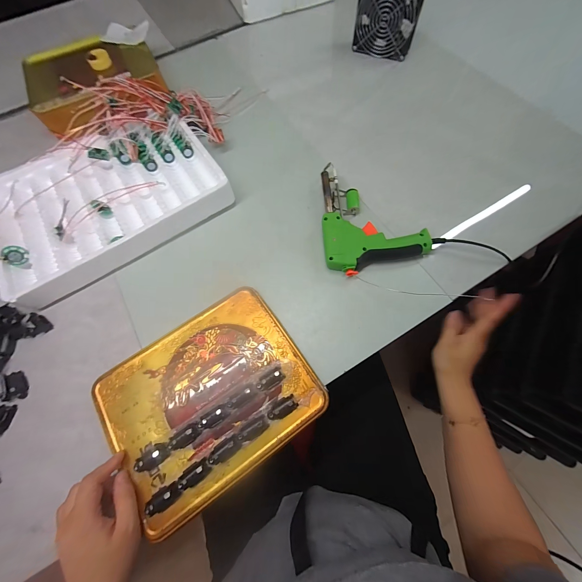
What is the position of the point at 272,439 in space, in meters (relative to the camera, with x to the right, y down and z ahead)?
(-0.021, 0.168, 0.290)

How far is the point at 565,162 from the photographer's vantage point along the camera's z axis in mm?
365

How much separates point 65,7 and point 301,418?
4.046 feet

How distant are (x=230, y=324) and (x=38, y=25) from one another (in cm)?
109.8

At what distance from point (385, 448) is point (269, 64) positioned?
0.809 meters

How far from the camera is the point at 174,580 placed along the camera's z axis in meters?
0.654

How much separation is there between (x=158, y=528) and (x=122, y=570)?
0.036m

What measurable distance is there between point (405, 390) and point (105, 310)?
1031mm

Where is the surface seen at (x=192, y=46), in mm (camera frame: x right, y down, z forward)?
(-232, -577, 607)

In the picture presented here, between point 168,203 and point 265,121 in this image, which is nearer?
point 168,203

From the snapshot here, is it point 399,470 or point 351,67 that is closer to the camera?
point 399,470

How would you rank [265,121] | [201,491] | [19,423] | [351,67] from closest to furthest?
[201,491]
[19,423]
[265,121]
[351,67]

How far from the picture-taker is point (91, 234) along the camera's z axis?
0.388 meters

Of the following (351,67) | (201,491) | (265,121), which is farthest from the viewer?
(351,67)

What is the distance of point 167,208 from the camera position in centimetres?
39.9

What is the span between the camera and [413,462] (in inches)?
17.73

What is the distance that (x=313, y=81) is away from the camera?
56.0 centimetres

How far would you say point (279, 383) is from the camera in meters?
0.313

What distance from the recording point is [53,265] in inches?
14.54

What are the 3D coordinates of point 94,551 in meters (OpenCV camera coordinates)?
(-0.178, 0.235, 0.233)

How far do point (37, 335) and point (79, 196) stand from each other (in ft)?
0.741

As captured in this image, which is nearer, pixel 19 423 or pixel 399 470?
pixel 19 423

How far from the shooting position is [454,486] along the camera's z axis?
0.345 meters
